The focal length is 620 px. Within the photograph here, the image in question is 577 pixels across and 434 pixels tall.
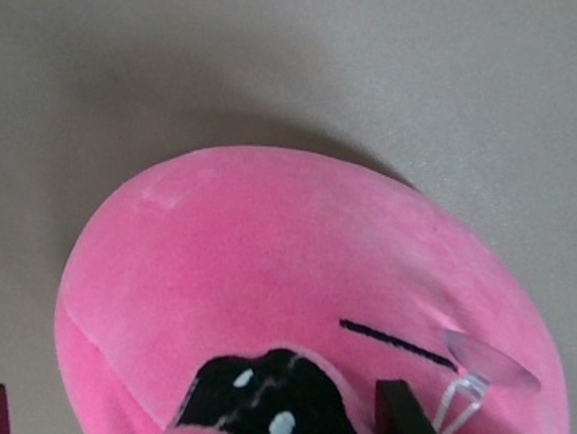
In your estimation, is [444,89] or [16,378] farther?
[16,378]

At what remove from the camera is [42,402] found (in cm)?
30.1

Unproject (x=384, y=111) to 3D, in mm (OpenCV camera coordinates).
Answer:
(41, -46, 271)

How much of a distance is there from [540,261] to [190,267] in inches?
6.33

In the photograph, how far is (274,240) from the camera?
0.220 meters

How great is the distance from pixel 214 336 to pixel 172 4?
14.3cm

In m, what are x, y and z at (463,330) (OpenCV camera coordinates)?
(0.061, 0.039, 0.227)

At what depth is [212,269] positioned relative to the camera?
216 mm

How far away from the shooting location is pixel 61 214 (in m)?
0.279

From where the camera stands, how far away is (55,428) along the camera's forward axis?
304mm

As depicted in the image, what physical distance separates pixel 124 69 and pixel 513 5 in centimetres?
16.7

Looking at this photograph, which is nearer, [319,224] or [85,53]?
[319,224]

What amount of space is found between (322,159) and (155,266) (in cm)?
8.2

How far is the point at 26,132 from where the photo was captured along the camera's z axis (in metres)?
0.270

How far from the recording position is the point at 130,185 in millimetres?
258

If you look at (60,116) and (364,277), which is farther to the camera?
(60,116)

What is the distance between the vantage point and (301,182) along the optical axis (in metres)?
0.241

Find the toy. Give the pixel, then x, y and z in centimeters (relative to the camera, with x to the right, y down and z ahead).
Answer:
[262,261], at (-0.9, 1.5, 21.5)
